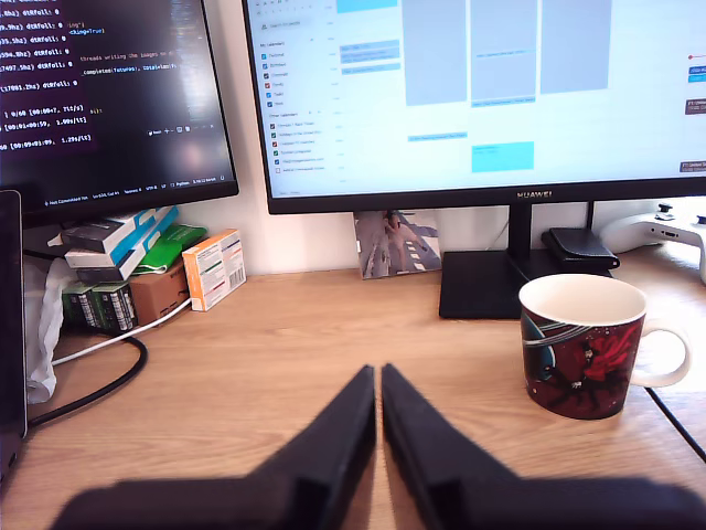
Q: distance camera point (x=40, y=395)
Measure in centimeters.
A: 43.1 cm
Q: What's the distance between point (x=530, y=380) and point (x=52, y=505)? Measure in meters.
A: 0.338 m
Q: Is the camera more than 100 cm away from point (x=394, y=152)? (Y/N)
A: N
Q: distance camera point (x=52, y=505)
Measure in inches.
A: 12.9 in
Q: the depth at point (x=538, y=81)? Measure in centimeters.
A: 46.2 cm
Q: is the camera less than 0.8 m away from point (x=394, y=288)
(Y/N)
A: Y
